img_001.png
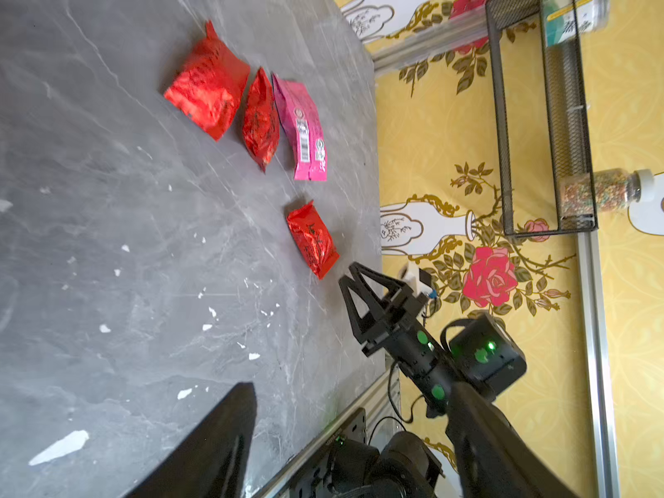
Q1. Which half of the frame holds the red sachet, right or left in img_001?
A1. Left

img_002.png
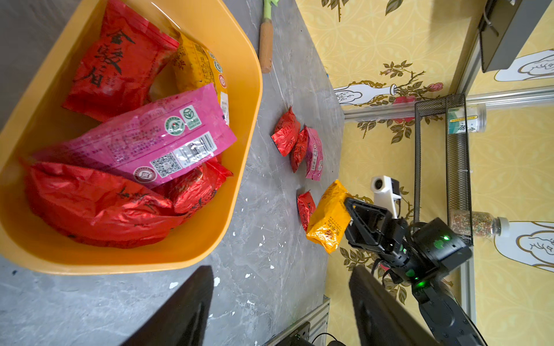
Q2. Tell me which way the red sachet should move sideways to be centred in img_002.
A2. Right

